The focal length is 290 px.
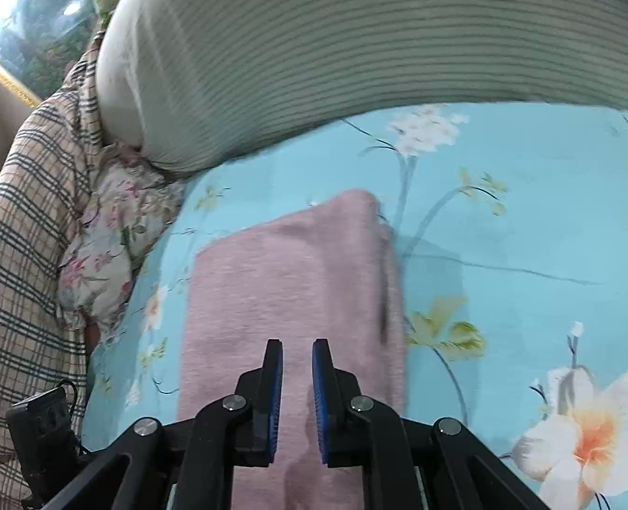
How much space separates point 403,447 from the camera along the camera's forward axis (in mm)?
56

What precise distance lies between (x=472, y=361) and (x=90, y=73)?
2.323 feet

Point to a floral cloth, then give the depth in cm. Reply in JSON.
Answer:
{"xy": [116, 246], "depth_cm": 51.0}

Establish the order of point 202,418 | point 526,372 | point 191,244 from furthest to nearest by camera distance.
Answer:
1. point 191,244
2. point 526,372
3. point 202,418

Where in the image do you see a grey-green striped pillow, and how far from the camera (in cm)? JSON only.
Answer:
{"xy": [368, 59], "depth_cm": 23.5}

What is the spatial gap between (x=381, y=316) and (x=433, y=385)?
2.47 inches

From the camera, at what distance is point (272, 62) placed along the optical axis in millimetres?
271

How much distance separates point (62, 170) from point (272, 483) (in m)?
0.71

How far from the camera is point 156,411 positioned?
1.014 ft

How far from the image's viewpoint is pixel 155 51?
10.36 inches

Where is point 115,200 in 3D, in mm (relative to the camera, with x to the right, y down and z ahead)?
(-415, -123, 499)

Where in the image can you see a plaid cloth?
(8, 270)

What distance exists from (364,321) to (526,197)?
155mm

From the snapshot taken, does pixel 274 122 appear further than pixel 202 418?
Yes

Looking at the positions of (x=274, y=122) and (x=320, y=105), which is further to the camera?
(x=274, y=122)

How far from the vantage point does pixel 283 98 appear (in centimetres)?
31.6

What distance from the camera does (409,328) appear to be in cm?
19.3

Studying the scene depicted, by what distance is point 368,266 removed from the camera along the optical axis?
7.18 inches

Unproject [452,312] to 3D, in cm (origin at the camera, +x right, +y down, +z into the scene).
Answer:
(9.7, 3.8, 18.0)

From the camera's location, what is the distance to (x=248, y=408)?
0.07m
